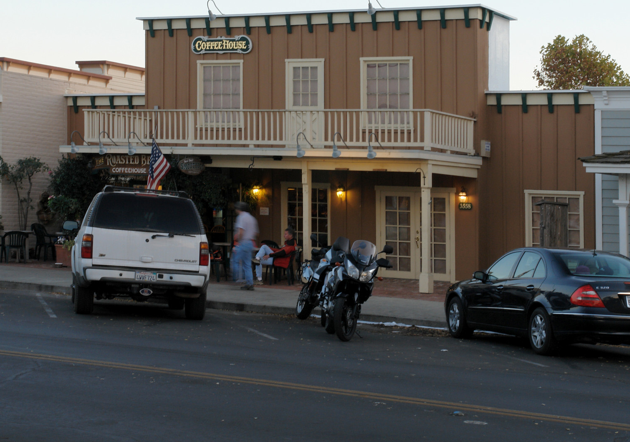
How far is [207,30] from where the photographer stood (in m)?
23.7

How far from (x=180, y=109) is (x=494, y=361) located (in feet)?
42.7

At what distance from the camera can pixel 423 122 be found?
21632mm

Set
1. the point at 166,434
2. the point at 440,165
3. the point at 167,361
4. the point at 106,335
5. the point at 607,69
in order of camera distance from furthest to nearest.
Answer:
the point at 607,69 → the point at 440,165 → the point at 106,335 → the point at 167,361 → the point at 166,434

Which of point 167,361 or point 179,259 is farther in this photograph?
point 179,259

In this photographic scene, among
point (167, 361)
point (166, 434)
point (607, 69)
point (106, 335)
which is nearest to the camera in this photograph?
point (166, 434)

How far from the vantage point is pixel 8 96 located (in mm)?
24755

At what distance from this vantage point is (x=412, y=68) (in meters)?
22.0

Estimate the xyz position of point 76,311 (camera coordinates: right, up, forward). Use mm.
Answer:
(-3780, -1429, 14258)

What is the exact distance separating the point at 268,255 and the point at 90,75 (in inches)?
461

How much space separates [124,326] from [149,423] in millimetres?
6075

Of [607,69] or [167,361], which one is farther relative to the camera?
[607,69]

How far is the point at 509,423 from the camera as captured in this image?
7608mm

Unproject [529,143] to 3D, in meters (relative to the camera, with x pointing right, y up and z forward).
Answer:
(5.09, 1.84, 21.28)

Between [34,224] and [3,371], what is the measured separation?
15411 millimetres

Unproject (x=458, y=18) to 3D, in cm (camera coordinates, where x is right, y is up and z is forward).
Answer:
(344, 485, 2137)

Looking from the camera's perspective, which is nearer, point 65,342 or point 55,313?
point 65,342

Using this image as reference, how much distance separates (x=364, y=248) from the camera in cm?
1290

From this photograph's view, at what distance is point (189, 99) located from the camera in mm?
24056

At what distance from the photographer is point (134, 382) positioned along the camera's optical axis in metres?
8.84

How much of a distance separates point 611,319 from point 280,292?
8788 mm

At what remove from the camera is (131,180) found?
23870 mm

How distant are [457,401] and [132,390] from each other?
9.96 ft
